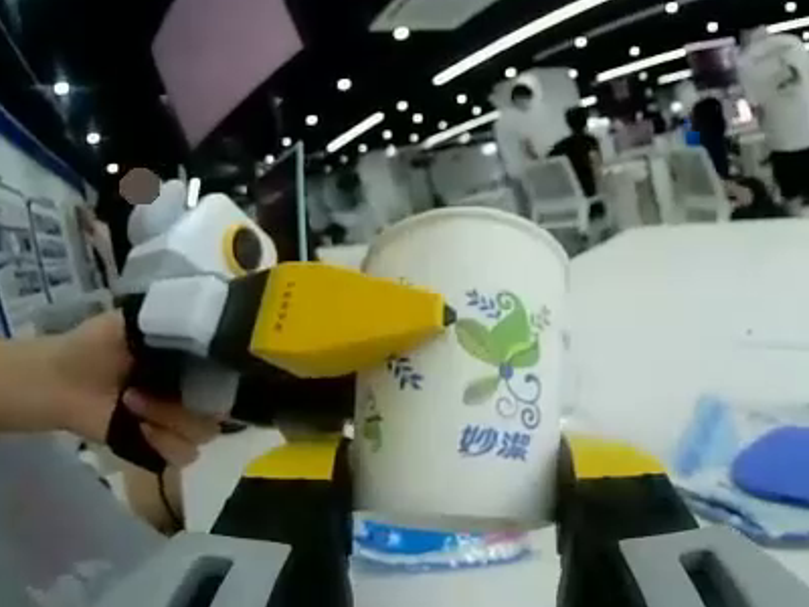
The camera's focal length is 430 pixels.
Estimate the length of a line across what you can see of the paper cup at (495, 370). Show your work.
Physical size ≈ 4.2 cm
Edges: (382, 364), (560, 374)
Size in pixels = √((560 − 382)² + (374 − 364)²) = 178 px
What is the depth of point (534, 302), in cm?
10.1
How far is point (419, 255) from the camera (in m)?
0.11
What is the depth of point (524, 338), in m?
0.10
